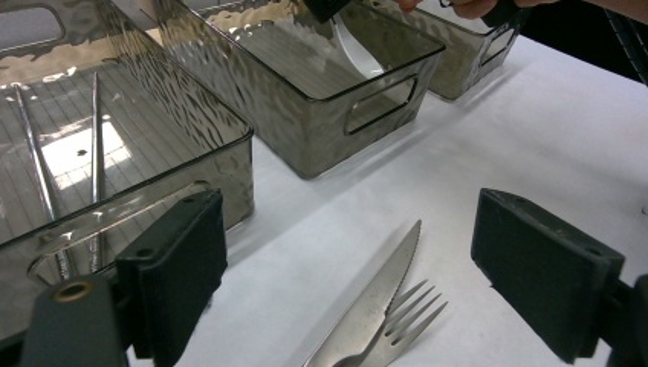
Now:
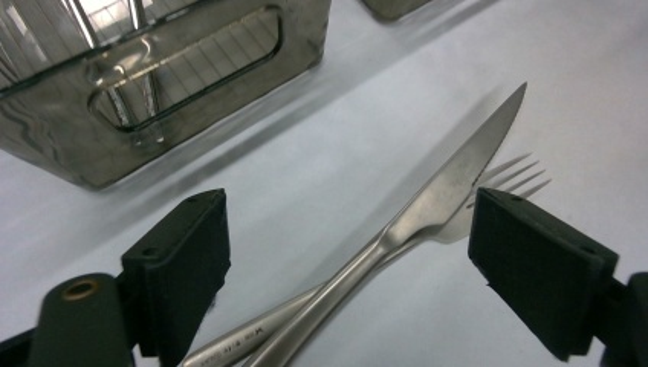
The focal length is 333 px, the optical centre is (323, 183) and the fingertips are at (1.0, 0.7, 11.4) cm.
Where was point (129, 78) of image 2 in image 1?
[74, 243]
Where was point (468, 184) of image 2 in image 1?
[381, 312]
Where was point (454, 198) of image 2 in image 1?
[369, 327]
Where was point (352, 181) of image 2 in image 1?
[278, 319]
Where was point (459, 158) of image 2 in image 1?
[370, 290]
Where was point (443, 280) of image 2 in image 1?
out of view
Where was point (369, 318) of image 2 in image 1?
out of view
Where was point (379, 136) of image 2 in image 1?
[304, 274]
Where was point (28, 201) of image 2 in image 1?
out of view
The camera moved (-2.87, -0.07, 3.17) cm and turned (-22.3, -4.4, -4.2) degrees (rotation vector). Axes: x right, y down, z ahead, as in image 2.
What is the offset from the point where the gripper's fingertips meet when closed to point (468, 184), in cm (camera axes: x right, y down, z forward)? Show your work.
Same point in image 1: (381, 312)
Lens distortion: small
Corrected for the turn = (381, 312) rotated by (22.3, 4.4, 4.2) degrees = (398, 182)
Parallax in x = 398 − 468 = -70 px
Pixels from centre = 398 − 323 = 75 px
Depth = (focal length × move right − pixels from centre × move ahead) / parallax = (333 × (-2.87) − 75 × 3.17) / (-70) = (-955.71 − 237.75) / (-70) = -1193.46 / (-70) = 17.0 cm
Right of the camera = (x − centre x) × depth / focal length = (468 − 323) × 17.0 / 333 = 7.4 cm
Down from the camera = (y − centre y) × depth / focal length = (184 − 183) × 17.0 / 333 = 0.1 cm
Offset = (right, down, depth) − fingertips = (7.4, 0.1, 17.0) − (1.0, 0.7, 11.4) = (6.4, -0.6, 5.6) cm
Would the fingertips close on that exact spot? no
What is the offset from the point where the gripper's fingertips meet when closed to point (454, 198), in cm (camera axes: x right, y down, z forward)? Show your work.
Same point in image 1: (369, 327)
Lens distortion: small
Corrected for the turn = (369, 327) rotated by (22.3, 4.4, 4.2) degrees = (385, 194)
Parallax in x = 385 − 454 = -69 px
Pixels from centre = 385 − 323 = 62 px
Depth = (focal length × move right − pixels from centre × move ahead) / parallax = (333 × (-2.87) − 62 × 3.17) / (-69) = (-955.71 − 196.54) / (-69) = -1152.25 / (-69) = 16.7 cm
Right of the camera = (x − centre x) × depth / focal length = (454 − 323) × 16.7 / 333 = 6.6 cm
Down from the camera = (y − centre y) × depth / focal length = (198 − 183) × 16.7 / 333 = 0.8 cm
Offset = (right, down, depth) − fingertips = (6.6, 0.8, 16.7) − (1.0, 0.7, 11.4) = (5.6, 0.1, 5.3) cm
Would the fingertips close on that exact spot? no
